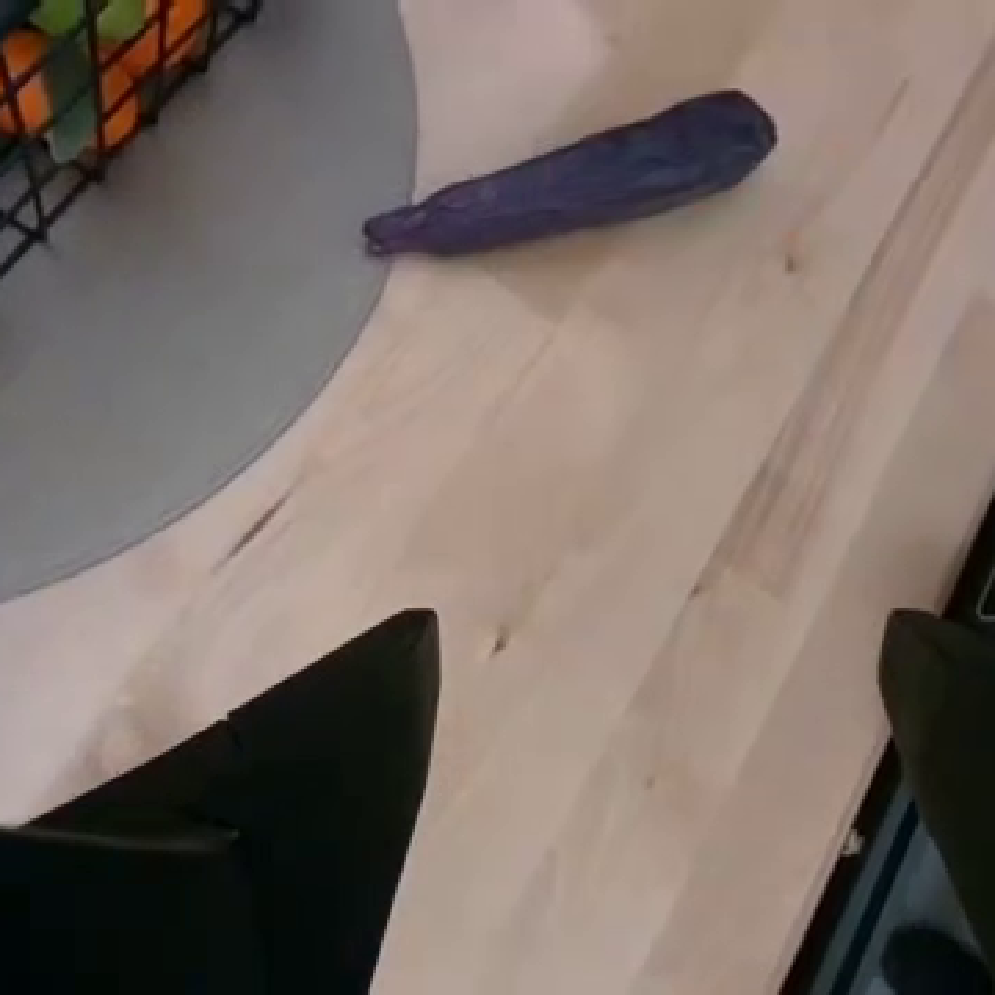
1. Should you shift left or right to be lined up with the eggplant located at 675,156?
Right.
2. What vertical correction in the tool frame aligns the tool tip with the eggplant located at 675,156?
Target offset 2.5 inches up.
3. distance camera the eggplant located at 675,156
Approximately 13.1 inches.
